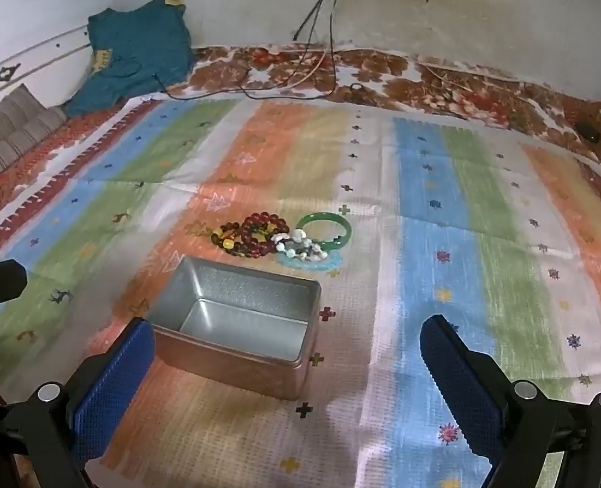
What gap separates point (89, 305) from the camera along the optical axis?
13.19 inches

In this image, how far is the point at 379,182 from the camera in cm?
53.3

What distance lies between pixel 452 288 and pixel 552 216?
1.018ft

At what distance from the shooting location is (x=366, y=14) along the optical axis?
884mm

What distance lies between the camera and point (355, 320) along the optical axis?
348 mm

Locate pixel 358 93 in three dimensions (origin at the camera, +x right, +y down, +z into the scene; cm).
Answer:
(15.8, -40.1, 82.7)

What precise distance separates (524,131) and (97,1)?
5.157 ft

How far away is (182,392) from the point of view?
10.96 inches

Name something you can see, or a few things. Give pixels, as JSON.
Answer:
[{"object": "dark red bead bracelet", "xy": [261, 229]}, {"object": "green bangle", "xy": [326, 230]}, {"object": "amber bead bracelet", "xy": [226, 241]}]

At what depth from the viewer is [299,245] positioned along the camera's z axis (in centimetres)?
42.7

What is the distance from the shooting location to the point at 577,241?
44.1cm

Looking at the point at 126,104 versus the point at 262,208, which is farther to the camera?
the point at 126,104

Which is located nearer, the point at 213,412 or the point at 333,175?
the point at 213,412

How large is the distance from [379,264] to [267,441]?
24.7 centimetres

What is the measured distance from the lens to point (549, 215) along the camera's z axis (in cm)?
48.7

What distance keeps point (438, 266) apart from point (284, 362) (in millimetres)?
256

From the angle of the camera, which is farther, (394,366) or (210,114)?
(210,114)

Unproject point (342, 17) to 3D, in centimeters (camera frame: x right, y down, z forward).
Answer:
(14.2, -73.8, 91.1)
